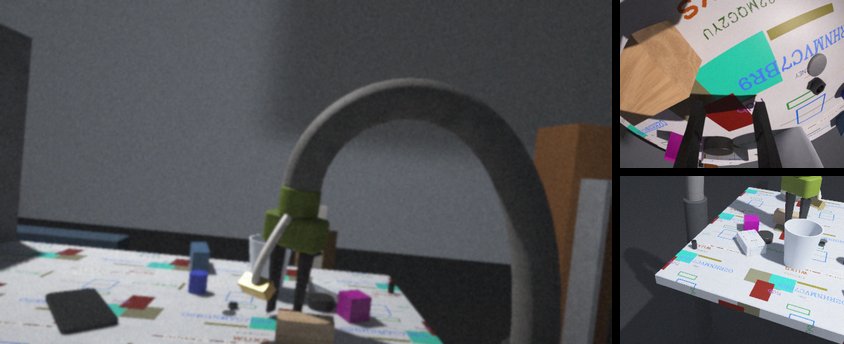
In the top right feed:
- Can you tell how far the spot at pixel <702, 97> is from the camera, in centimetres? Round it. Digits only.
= 9
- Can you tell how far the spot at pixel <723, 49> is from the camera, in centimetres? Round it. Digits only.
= 7
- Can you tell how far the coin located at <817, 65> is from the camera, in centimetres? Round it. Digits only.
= 8
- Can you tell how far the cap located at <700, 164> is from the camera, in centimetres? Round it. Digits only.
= 27
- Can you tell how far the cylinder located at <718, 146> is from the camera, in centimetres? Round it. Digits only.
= 14
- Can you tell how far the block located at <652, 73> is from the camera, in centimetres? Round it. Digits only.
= 4
